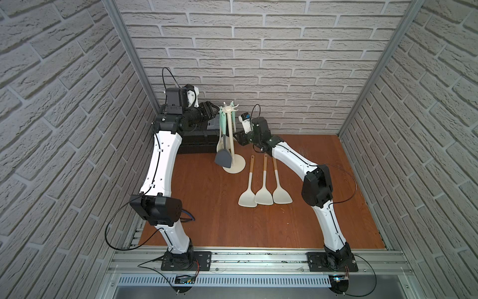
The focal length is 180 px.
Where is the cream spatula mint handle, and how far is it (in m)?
(233, 113), 0.830 m
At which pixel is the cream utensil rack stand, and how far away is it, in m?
(238, 164), 1.066 m
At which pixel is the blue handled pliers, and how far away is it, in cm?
(182, 219), 86.8 cm
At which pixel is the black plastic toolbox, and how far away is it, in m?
(197, 141), 1.026 m
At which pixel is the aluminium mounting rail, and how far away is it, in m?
(143, 262), 0.624 m
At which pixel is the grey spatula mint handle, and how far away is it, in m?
(223, 158), 0.916 m
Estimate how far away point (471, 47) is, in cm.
53.0
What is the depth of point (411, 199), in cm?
73.1
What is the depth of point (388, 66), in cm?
86.3
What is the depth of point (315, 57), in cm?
87.5
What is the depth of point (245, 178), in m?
1.017
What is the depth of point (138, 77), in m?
0.917
